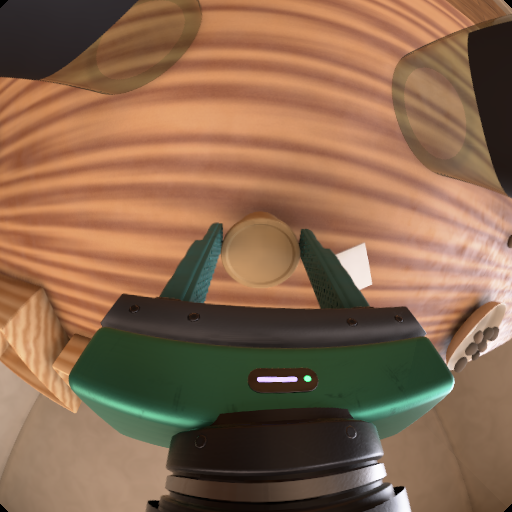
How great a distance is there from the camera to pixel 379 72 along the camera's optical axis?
6.76 inches

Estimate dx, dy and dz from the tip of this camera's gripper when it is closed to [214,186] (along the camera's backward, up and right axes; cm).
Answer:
(-4.1, 6.6, -5.6)

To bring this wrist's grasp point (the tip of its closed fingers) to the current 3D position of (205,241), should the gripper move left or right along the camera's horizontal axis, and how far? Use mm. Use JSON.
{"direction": "left", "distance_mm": 43}

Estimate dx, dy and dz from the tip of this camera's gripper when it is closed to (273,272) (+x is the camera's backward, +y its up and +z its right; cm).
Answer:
(-0.1, -3.4, 1.2)

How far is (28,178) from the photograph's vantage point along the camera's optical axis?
219mm

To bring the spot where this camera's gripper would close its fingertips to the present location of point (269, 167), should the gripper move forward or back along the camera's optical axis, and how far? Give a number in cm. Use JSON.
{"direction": "forward", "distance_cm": 3.1}

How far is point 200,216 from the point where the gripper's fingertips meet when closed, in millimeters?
101

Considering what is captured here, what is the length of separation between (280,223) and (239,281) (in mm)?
71

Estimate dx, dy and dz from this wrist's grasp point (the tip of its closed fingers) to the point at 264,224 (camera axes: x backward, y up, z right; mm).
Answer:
(24, 9, 2)

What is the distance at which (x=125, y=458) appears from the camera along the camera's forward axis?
1354mm

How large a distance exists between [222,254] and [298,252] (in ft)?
0.230

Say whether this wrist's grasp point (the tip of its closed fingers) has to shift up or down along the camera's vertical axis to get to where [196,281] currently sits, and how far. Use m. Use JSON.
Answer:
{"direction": "down", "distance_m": 0.032}

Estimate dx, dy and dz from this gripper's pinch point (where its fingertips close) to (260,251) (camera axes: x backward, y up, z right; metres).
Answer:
(0.010, -0.014, -0.001)

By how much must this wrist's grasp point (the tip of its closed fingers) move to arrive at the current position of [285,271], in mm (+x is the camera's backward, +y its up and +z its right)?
(0, -33, 24)

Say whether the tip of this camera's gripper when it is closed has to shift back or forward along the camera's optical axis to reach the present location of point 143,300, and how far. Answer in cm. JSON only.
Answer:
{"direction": "back", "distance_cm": 13.2}

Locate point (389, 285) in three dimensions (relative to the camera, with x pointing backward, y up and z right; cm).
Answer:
(-31.4, -5.0, 22.7)

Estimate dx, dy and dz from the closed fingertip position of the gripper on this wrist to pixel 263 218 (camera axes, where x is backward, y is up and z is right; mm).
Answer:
(27, 14, 1)

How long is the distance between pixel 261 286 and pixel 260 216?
71 millimetres

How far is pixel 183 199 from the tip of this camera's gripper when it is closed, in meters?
0.120

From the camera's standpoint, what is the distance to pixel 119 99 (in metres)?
0.188
